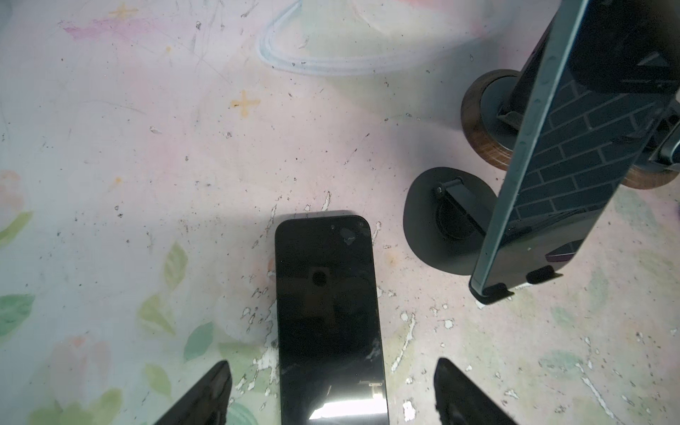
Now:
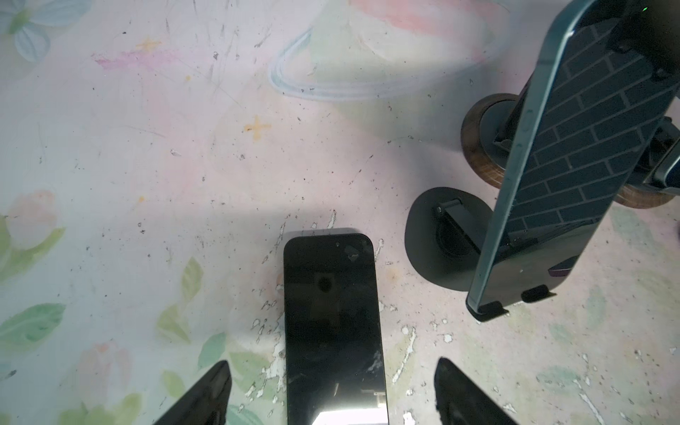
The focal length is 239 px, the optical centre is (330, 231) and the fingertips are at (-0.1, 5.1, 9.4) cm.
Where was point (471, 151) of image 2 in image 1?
[472, 129]
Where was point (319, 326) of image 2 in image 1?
[313, 315]
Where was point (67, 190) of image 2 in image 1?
[34, 171]
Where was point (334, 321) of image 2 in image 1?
[330, 309]
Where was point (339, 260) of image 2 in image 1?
[335, 244]
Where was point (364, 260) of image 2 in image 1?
[361, 244]
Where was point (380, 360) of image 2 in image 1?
[379, 347]
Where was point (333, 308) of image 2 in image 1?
[328, 297]
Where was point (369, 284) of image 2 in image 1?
[367, 269]
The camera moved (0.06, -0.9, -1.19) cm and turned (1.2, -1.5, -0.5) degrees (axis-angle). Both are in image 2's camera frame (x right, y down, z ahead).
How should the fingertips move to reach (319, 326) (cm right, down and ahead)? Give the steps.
Same point in image 1: (313, 315)
Lens distortion: small
Corrected for the turn = (313, 315) rotated by (-1.2, 1.5, 0.5) degrees = (318, 320)
Parallax in y = 320 - 326 = -6 px, too small to triangulate
Depth ≈ 17.9 cm
Right of the camera ≈ -0.9 cm
Down from the camera ≈ 6.6 cm
From the fingertips = (right, down, depth) - fingertips = (-0.9, 6.6, 17.9) - (-0.1, 5.1, 9.4) = (-0.8, 1.5, 8.5) cm
Between the fingers? no
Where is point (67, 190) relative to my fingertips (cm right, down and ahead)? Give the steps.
Same point in image 1: (34, 171)
Lens distortion: small
Corrected for the turn = (34, 171) rotated by (-1.2, 1.5, 0.5) degrees = (51, 176)
Parallax in x = 51 - 67 = -16 px
Pixels from centre = 51 - 330 = -279 px
Depth = (focal length * move right - pixels from centre * move ahead) / parallax = (239 * 0.06 - (-279) * (-1.19)) / (-16) = (14.34 - 332.01) / (-16) = -317.67 / (-16) = 19.9 cm
Right of the camera = (x - centre x) * depth / focal length = (67 - 330) * 19.9 / 239 = -21.9 cm
Down from the camera = (y - centre y) * depth / focal length = (190 - 231) * 19.9 / 239 = -3.4 cm
From the fingertips = (right, down, depth) - fingertips = (-21.9, -3.4, 19.9) - (-0.1, 5.1, 9.4) = (-21.8, -8.5, 10.5) cm
Between the fingers? no
